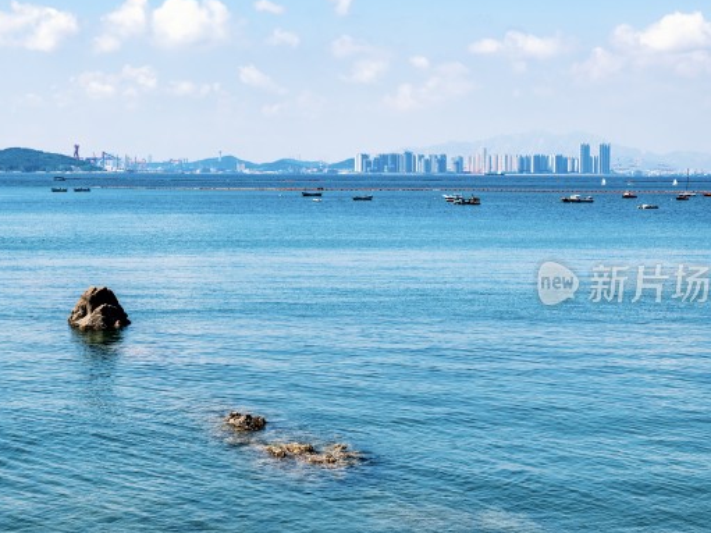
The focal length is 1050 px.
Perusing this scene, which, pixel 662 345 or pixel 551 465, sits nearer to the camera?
pixel 551 465

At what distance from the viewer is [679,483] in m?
46.8

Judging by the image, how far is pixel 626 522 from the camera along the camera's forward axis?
42.0 metres

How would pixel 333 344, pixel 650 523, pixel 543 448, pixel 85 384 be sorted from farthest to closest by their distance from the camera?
pixel 333 344 > pixel 85 384 > pixel 543 448 > pixel 650 523

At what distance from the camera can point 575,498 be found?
4439cm

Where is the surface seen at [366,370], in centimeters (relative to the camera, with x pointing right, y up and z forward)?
(72, -695, 6958)

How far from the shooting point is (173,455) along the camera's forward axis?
49.4 metres

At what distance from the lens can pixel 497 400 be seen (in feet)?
201

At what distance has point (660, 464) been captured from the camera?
49572 mm

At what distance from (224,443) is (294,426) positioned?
193 inches

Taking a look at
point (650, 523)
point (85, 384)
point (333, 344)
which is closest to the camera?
point (650, 523)

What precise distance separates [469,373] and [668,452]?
19294 mm

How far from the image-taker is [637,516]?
42.6 m

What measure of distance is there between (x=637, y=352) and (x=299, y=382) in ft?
88.4

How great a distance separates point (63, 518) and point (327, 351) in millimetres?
37186

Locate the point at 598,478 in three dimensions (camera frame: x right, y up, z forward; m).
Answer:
(10.82, -9.44, 47.26)

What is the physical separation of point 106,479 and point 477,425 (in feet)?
65.7

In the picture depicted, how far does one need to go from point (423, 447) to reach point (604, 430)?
402 inches

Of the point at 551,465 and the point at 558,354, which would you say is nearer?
the point at 551,465

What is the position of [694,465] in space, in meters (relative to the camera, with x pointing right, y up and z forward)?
(15.72, -9.25, 49.51)

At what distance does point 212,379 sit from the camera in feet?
219

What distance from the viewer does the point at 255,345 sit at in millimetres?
78468

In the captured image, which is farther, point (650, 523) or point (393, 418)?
point (393, 418)
